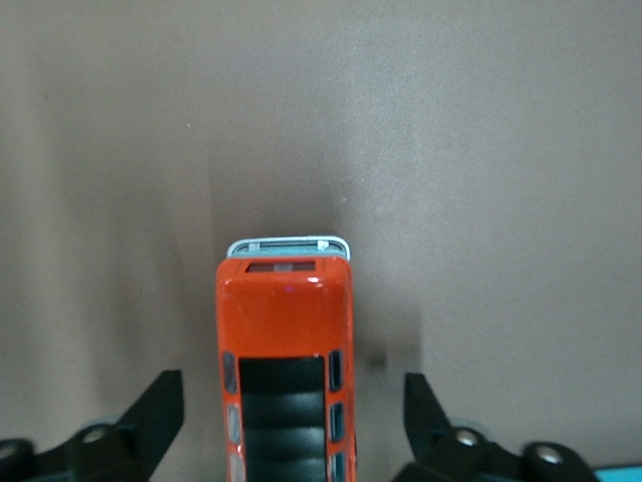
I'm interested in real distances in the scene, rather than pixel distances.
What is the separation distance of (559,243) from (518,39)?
90mm

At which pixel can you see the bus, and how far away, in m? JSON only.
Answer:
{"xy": [286, 351], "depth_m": 0.123}

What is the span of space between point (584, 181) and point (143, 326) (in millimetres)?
208

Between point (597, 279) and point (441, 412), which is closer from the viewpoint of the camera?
point (441, 412)

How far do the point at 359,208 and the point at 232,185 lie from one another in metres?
0.056

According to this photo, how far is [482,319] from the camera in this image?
0.178 m

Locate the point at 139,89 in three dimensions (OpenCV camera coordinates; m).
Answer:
(-0.077, -0.064, 0.162)

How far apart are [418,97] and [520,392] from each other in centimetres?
14.4

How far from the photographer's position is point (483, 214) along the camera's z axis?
0.172m

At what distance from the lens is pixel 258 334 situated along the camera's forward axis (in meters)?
0.122

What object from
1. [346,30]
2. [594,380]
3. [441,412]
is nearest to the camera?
[441,412]

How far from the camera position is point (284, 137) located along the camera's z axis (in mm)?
166

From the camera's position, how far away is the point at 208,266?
0.565ft

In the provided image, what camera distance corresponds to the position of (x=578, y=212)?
0.566 feet

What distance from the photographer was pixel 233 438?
12.9 cm

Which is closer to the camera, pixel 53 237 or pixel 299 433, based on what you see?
pixel 299 433

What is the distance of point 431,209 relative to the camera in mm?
171

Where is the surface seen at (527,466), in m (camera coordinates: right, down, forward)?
(0.051, 0.056, 0.097)
